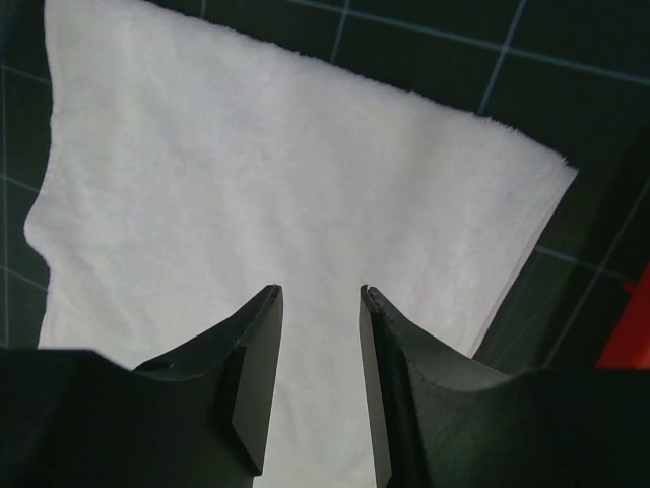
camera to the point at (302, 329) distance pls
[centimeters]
approx. 33.4 cm

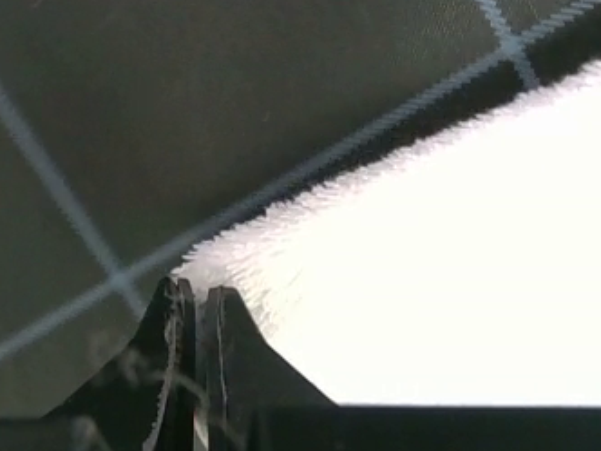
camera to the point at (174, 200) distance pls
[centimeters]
approx. 16.6 cm

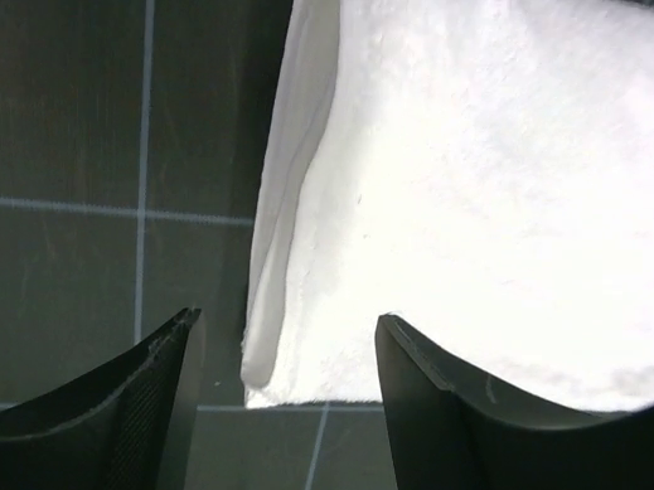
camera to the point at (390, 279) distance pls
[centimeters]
approx. 22.0 cm

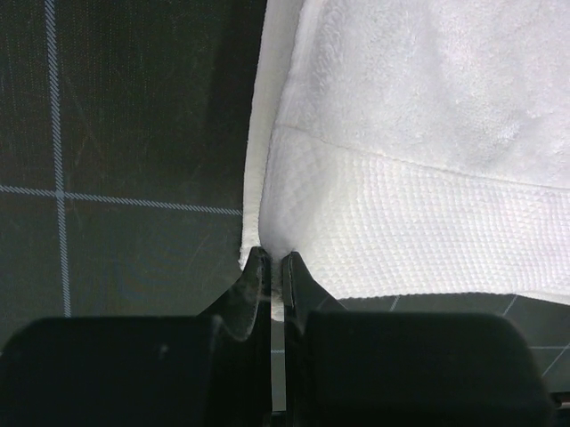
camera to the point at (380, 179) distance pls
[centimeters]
approx. 17.5 cm

